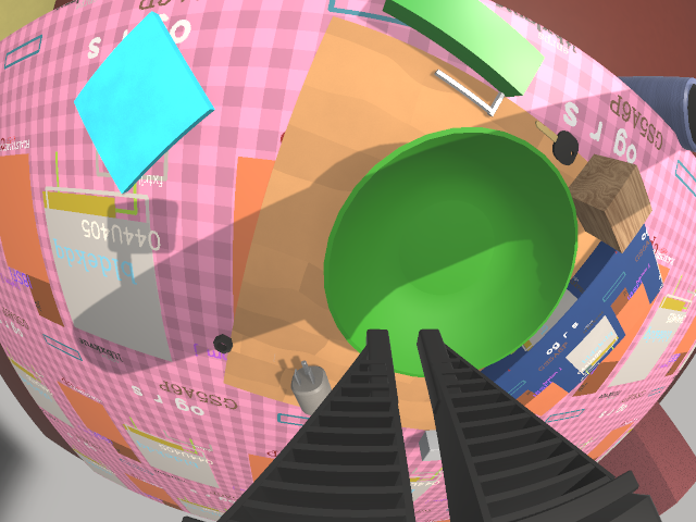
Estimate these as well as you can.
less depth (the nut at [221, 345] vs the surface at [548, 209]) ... the surface at [548, 209]
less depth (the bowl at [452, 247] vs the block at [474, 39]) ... the block
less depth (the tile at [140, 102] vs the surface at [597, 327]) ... the tile at [140, 102]
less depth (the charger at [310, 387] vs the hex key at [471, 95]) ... the hex key
